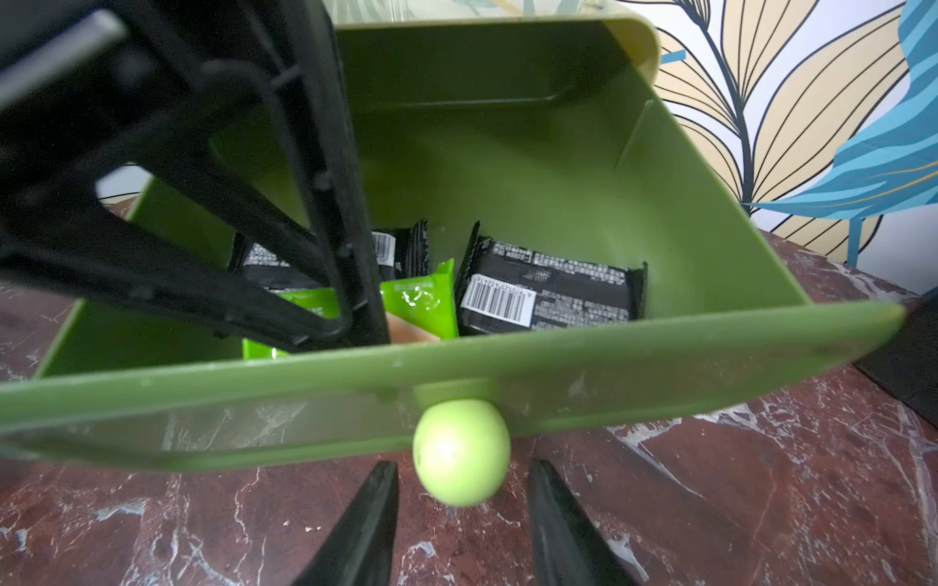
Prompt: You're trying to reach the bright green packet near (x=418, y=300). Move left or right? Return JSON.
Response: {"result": "left"}

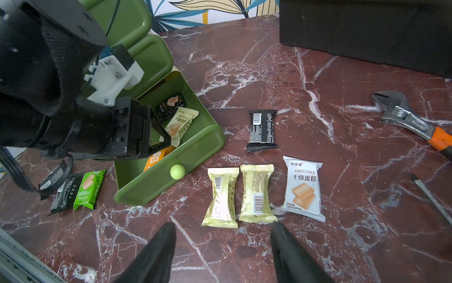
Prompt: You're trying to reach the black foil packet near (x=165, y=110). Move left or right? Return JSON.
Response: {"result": "left"}

